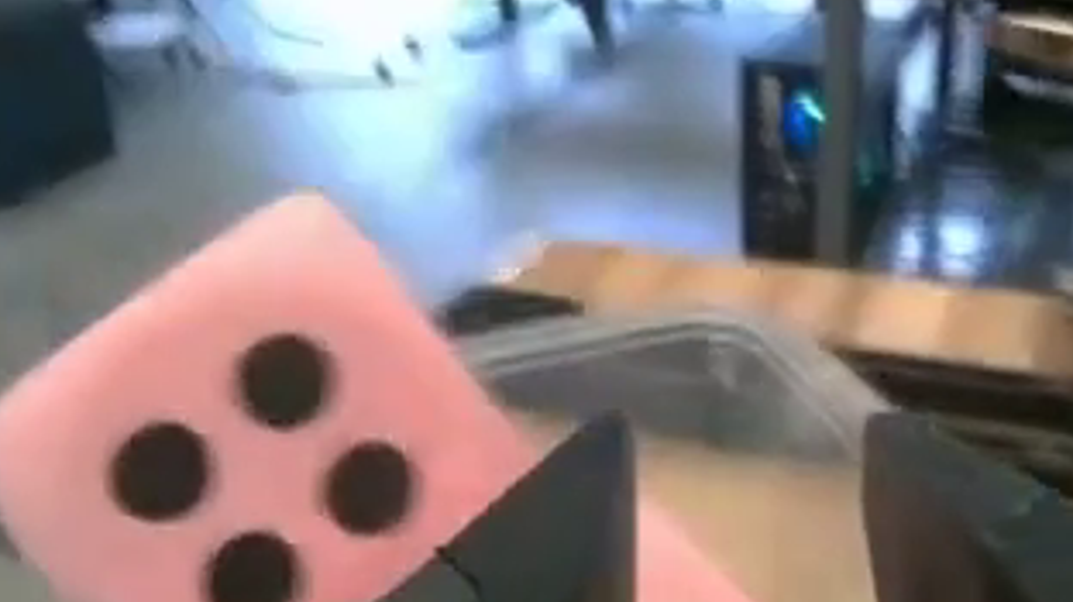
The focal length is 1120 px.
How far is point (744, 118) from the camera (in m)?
2.440
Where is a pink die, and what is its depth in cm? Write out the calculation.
Position in the image: (252, 445)
Opposite edges: (61, 597), (423, 316)
Span in pixels = sqrt((423 - 61)^2 + (597 - 316)^2) = 458 px
Actual span ≈ 7.6 cm
Depth = focal length * actual span / span in pixels = 1120 * 7.6 / 458 = 18.6 cm
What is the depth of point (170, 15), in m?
4.482
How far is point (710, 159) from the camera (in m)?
3.183
